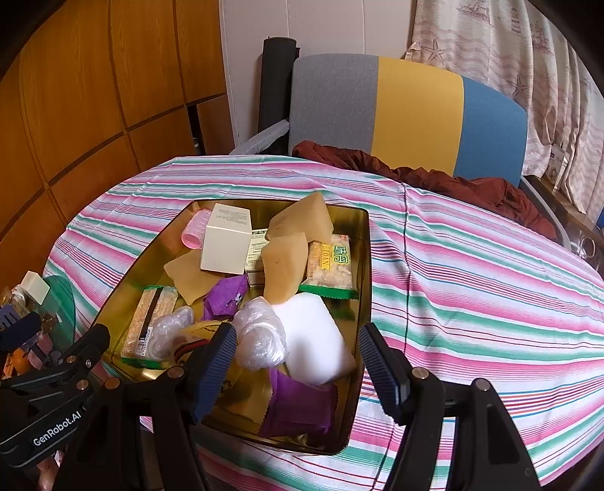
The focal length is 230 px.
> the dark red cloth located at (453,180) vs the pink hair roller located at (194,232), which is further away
The dark red cloth
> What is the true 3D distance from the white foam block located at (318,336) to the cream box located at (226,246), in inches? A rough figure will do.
5 inches
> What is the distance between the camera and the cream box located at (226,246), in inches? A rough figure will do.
10 inches
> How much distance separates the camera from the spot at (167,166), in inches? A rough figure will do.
25 inches
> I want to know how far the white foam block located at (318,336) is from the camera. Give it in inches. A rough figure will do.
8 inches
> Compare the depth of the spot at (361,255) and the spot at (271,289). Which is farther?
The spot at (361,255)
